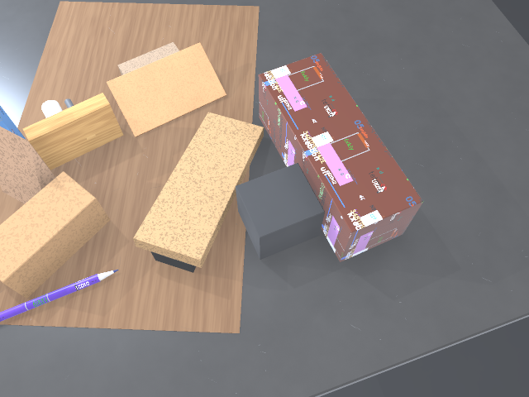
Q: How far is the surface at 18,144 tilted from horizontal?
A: 73 deg
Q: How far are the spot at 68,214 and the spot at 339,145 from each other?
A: 293 millimetres
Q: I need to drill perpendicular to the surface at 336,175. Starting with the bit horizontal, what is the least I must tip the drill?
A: 90 deg
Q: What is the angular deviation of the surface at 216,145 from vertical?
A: 80 deg
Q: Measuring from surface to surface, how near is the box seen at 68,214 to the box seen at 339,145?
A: 218 millimetres
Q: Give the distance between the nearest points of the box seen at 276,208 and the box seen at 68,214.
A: 149 millimetres
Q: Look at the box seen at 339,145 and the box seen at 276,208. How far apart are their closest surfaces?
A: 5 millimetres
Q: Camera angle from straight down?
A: 28 deg
